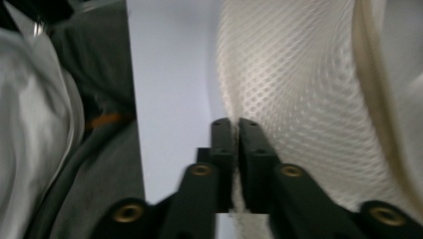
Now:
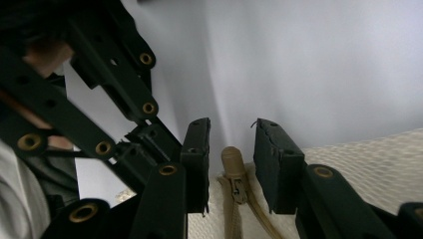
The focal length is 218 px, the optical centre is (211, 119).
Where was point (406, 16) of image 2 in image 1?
out of view
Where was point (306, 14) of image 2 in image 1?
out of view
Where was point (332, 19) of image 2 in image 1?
out of view
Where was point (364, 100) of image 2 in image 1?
out of view
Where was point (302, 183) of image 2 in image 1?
on the gripper
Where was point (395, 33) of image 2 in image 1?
out of view
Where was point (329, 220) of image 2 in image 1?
on the gripper
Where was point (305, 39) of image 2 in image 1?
out of view
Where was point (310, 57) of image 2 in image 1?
out of view
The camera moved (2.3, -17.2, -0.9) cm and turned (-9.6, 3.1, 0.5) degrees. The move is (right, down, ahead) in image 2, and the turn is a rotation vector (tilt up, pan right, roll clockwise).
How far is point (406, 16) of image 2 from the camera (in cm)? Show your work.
Match in image 1: out of view, so can't triangulate
Estimated depth ≈ 14.2 cm
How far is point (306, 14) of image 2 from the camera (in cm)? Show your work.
Match in image 1: out of view, so can't triangulate
Estimated depth ≈ 15.3 cm
